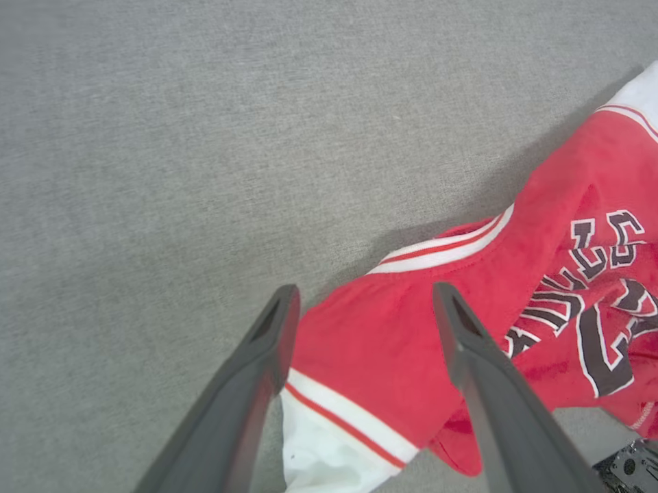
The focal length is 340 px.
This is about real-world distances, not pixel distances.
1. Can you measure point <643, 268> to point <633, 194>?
Approximately 0.063 metres.
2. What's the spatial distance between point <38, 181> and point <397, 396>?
Approximately 0.228 metres.
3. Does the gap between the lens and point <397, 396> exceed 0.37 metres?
No.
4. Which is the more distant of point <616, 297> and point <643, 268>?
Point <643, 268>.
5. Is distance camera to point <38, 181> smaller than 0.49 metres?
Yes.
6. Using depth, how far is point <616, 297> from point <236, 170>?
Approximately 0.248 metres.
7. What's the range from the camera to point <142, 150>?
Approximately 0.209 metres.
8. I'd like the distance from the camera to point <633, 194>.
Approximately 0.194 metres.
